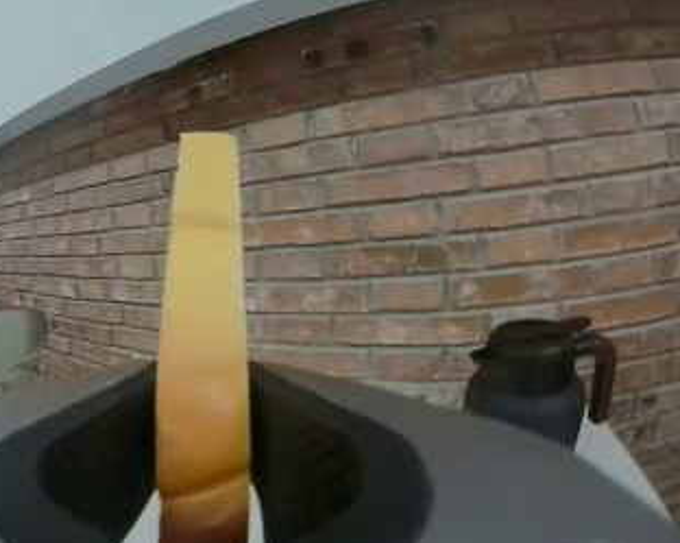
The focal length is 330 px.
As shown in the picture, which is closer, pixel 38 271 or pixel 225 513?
pixel 225 513

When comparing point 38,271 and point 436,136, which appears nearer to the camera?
point 436,136

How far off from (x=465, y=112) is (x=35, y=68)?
847mm

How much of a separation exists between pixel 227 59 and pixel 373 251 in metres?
0.433

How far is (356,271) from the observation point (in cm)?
55.4

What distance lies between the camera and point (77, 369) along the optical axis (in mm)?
717

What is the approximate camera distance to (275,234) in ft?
1.840

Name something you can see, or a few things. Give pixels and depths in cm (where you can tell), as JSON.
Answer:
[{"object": "jug", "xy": [541, 380]}, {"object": "bread", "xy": [199, 328], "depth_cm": 8.9}]

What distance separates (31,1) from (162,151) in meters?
0.535

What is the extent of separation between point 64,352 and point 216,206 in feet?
3.200

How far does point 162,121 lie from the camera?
545 millimetres

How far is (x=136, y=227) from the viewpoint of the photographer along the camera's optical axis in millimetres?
602

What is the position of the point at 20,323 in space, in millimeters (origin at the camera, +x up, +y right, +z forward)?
(-35, -150, 114)

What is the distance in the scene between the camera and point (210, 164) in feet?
0.335

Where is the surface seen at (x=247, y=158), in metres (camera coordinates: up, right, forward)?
(0.198, -0.156, 0.541)

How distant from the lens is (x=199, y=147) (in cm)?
10.2

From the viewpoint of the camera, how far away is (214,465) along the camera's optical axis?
8.3 cm

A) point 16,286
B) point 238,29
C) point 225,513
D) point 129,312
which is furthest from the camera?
point 16,286
